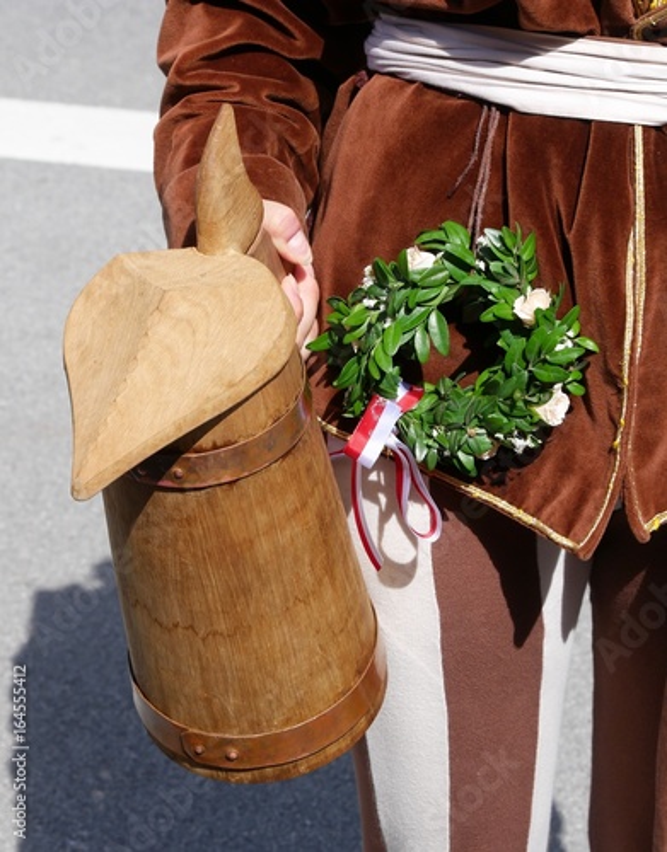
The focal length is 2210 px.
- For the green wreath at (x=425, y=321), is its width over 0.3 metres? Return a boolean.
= False
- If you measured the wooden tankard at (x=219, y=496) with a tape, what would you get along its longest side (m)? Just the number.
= 0.43
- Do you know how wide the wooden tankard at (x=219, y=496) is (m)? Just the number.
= 0.16
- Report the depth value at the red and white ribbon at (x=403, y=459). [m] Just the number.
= 1.56
